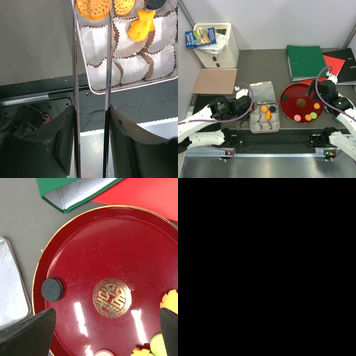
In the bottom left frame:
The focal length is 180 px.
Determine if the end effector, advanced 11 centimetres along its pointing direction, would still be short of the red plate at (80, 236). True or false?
true
